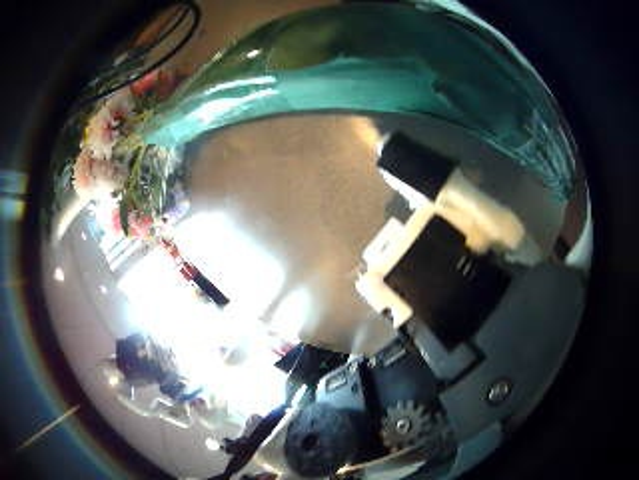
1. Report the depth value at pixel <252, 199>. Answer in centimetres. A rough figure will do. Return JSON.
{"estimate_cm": 12}
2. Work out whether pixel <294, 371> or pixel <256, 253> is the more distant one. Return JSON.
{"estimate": "pixel <294, 371>"}
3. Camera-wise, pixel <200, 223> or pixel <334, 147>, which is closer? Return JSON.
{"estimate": "pixel <334, 147>"}
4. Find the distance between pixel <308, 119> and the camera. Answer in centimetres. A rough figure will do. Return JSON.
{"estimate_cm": 7}
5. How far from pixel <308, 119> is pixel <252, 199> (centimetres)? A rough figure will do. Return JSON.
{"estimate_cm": 8}
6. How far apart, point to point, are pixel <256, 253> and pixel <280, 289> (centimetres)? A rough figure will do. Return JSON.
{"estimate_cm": 6}
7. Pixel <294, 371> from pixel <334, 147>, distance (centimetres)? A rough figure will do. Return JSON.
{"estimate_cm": 60}
